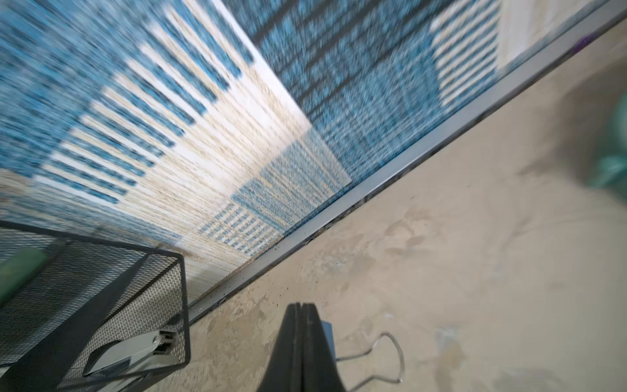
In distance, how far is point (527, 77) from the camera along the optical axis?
22.5 centimetres

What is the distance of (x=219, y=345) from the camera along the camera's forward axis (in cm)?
29.6

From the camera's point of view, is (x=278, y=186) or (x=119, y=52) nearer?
(x=119, y=52)

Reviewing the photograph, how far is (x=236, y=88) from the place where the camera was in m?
0.170

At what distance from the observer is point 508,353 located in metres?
0.153

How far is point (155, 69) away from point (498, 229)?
28.4 centimetres

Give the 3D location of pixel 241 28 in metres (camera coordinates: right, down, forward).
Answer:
(-0.041, -0.101, 0.147)

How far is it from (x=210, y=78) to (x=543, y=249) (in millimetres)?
274

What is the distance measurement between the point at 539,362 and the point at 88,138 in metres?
0.341

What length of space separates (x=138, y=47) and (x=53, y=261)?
0.203m

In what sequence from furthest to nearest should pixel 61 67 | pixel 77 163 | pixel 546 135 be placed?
1. pixel 546 135
2. pixel 77 163
3. pixel 61 67

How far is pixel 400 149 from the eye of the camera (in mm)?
265

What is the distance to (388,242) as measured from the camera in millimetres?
229

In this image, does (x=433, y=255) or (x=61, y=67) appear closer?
(x=61, y=67)

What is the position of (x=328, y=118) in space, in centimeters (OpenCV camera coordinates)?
(2.4, -6.5, 21.2)

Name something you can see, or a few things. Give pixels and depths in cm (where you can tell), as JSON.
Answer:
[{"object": "grey stapler", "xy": [132, 353], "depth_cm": 22.2}, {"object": "black wire mesh shelf", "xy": [102, 282]}, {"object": "beige tabletop", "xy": [474, 271], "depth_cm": 18.0}, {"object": "held binder clip", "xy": [328, 339]}]

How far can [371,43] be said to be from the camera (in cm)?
17.8

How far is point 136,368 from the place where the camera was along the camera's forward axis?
0.674ft
